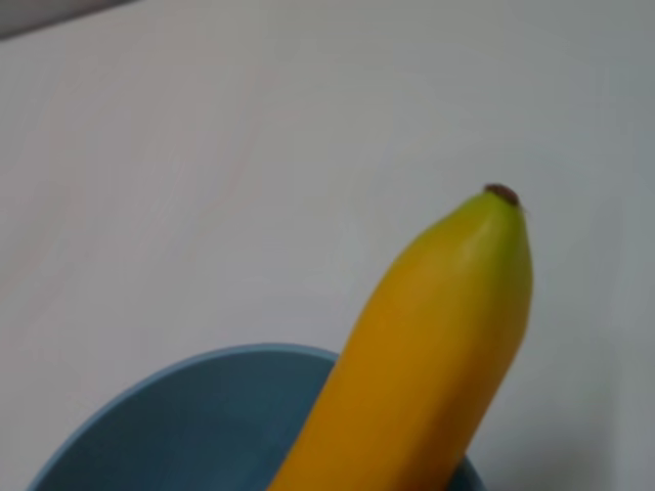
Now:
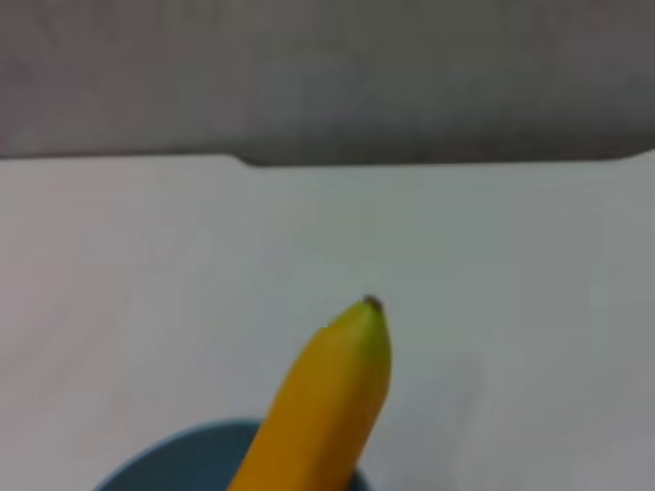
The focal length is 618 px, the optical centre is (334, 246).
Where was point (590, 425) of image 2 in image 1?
[603, 217]
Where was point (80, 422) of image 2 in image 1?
[88, 316]
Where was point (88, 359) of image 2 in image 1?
[83, 252]
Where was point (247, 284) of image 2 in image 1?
[222, 142]
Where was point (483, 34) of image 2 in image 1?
out of view
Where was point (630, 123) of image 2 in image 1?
out of view
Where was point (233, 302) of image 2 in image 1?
[212, 164]
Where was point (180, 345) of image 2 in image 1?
[167, 220]
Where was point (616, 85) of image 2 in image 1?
out of view
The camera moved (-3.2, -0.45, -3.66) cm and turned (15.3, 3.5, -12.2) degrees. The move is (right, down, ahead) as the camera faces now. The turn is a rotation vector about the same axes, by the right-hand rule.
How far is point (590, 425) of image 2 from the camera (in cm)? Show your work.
In image 1: (603, 217)
Lens distortion: small
With the camera's turn undone = (603, 217) rotated by (-15.3, -3.5, 12.2) degrees = (550, 437)
Disparity in x = 550 - 590 = -40 px
Pixels from centre = 550 - 334 = 216 px
Depth = (focal length · move right - pixels from centre · move ahead) / disparity = (618 · (-3.2) - 216 · (-3.66)) / (-40) = (-1977.6 - (-790.56)) / (-40) = -1187.04 / (-40) = 29.7 cm
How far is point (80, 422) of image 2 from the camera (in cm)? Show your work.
In image 1: (88, 316)
Lens distortion: small
With the camera's turn undone = (88, 316) rotated by (-15.3, -3.5, 12.2) degrees = (-1, 431)
Disparity in x = -1 - 80 = -81 px
Pixels from centre = -1 - 334 = -335 px
Depth = (focal length · move right - pixels from centre · move ahead) / disparity = (618 · (-3.2) - (-335) · (-3.66)) / (-81) = (-1977.6 - 1226.1) / (-81) = -3203.7 / (-81) = 39.6 cm
